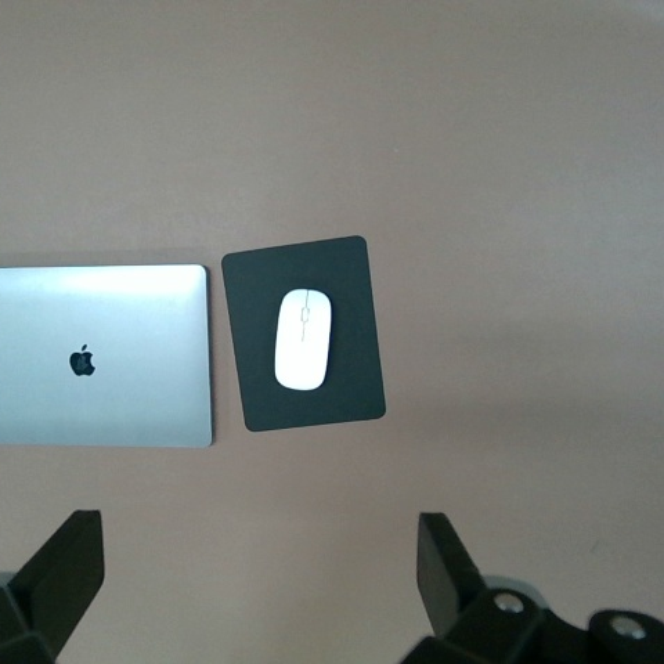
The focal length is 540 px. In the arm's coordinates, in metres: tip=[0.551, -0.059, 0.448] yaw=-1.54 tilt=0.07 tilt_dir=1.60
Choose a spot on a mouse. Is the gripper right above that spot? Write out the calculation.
Mouse: pixel (305, 338)
Going straight down, the gripper lands at: (312, 359)
Error right in the image ≈ -0.008 m
Error up in the image ≈ 0.024 m
Image right, in the arm's axes = (cos(yaw), sin(yaw)) = (cos(-1.54), sin(-1.54)) = (0.031, -1.000)
Image up, in the arm's axes = (-sin(yaw), cos(yaw)) = (1.000, 0.031)
Move = error right × image right + error up × image up = -0.008 × (0.031, -1.000) + 0.024 × (1.000, 0.031) = (0.024, 0.009) m
New position = tip + move = (0.551, -0.059) + (0.024, 0.009) = (0.575, -0.050) m
Length of the move = √(0.024² + 0.009²) = 0.026 m
Lined up (within 0.02 m)? 0.026 ≥ 0.02, so no
